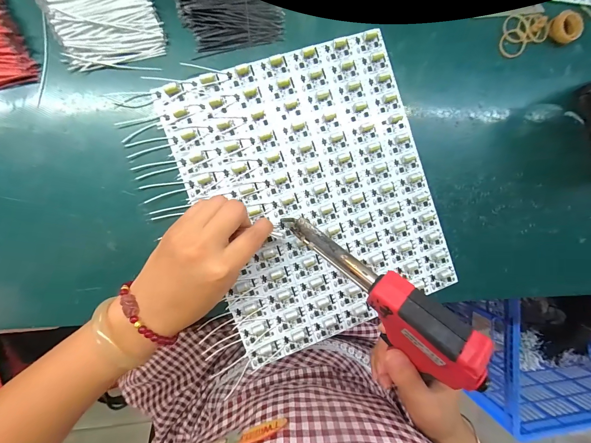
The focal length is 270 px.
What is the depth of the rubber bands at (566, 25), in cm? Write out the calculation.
Edge pixels: (548, 28), (584, 28)
Physical span ≈ 4.1 cm
Span in the image = 584 - 548 = 36 px
Depth = focal length · physical span / span in the image = 270 · 4.1 / 36 = 30.8 cm
